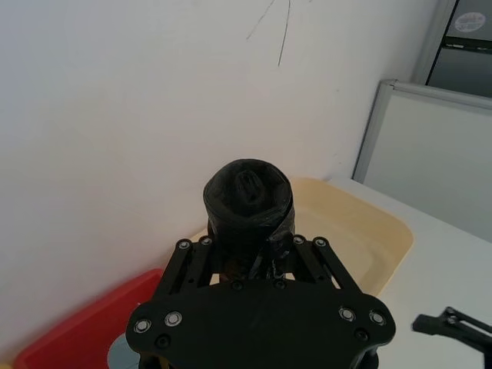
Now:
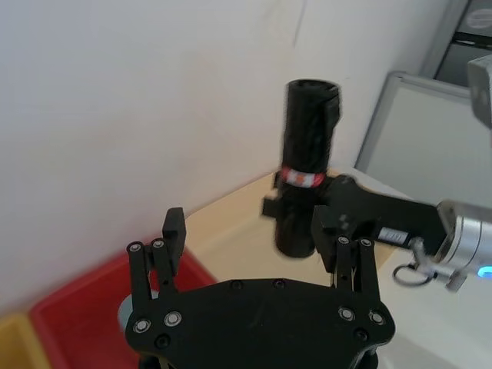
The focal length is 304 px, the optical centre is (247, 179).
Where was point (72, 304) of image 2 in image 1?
[61, 348]
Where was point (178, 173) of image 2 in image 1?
[168, 201]
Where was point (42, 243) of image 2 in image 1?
[25, 286]
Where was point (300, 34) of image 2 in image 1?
[286, 52]
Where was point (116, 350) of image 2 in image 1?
out of view
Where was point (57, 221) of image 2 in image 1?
[40, 263]
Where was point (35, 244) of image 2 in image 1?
[18, 289]
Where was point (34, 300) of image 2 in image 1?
[19, 347]
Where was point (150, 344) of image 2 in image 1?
on the gripper
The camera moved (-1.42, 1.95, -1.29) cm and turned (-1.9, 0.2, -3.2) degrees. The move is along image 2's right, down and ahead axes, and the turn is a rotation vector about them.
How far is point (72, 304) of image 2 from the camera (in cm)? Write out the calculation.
Match in image 1: (61, 348)
Lens distortion: small
Without the rotation = (61, 348) rotated by (1.9, -0.2, 3.2) degrees = (54, 325)
Parallax in y = 325 − 304 = 21 px
Pixels from centre = 325 − 179 = 146 px
Depth = (focal length × move down − pixels from centre × move ahead) / parallax = (304 × 1.95 − 146 × (-1.29)) / 21 = (592.8 − (-188.34)) / 21 = 781.14 / 21 = 37.2 cm
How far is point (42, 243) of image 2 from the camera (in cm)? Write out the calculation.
Match in image 1: (25, 286)
Lens distortion: small
Without the rotation = (25, 286) rotated by (1.9, -0.2, 3.2) degrees = (20, 263)
Parallax in x = 20 − 42 = -22 px
Pixels from centre = 20 − 247 = -227 px
Depth = (focal length × move right − pixels from centre × move ahead) / parallax = (304 × (-1.42) − (-227) × (-1.29)) / (-22) = (-431.68 − 292.83) / (-22) = -724.51 / (-22) = 32.9 cm
